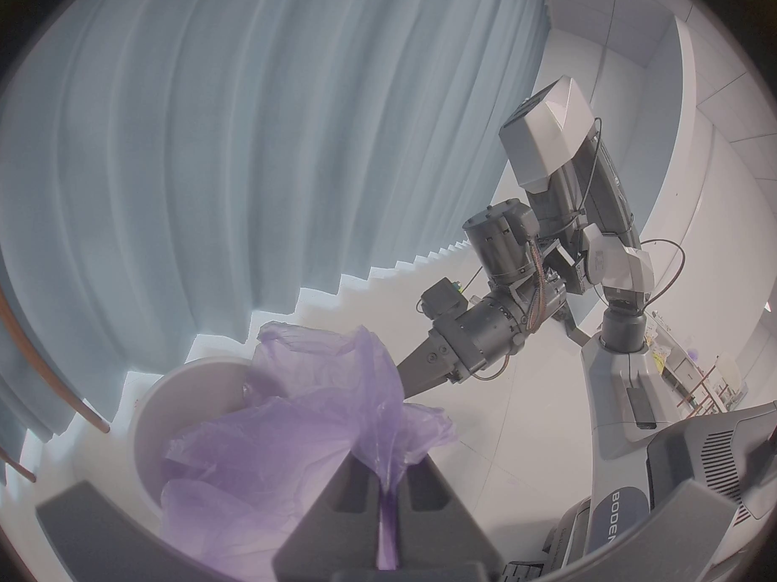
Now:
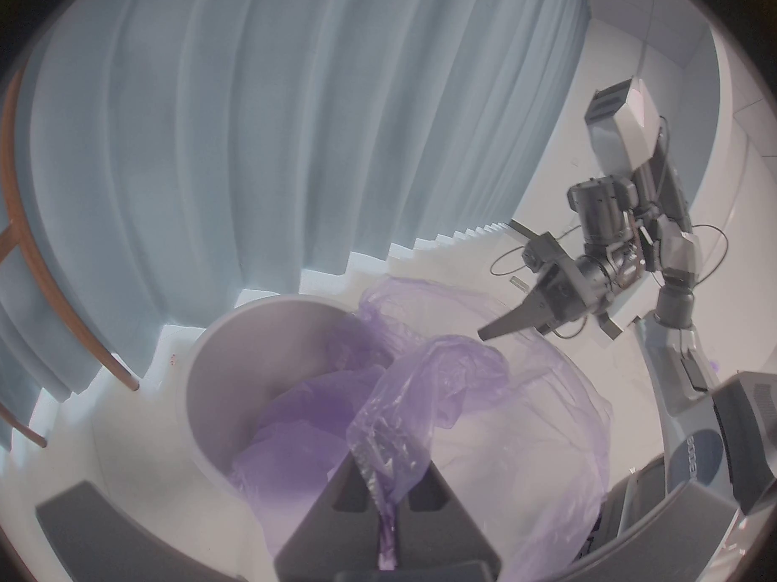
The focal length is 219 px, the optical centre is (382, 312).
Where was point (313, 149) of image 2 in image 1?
[248, 199]
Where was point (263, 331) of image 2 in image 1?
[196, 387]
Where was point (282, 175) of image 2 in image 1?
[215, 232]
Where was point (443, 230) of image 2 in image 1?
[402, 257]
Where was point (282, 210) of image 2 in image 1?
[220, 264]
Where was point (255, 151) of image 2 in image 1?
[189, 211]
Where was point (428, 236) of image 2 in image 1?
[385, 264]
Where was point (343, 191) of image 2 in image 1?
[281, 236]
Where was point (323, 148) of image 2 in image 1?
[258, 197]
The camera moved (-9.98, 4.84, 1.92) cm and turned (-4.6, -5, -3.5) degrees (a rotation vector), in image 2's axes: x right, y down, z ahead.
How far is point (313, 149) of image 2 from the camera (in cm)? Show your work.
Match in image 1: (248, 199)
Lens distortion: too large to triangulate
Estimated depth ≈ 39.7 cm
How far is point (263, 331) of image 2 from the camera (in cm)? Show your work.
Match in image 1: (196, 387)
Lens distortion: too large to triangulate
Estimated depth ≈ 25.7 cm
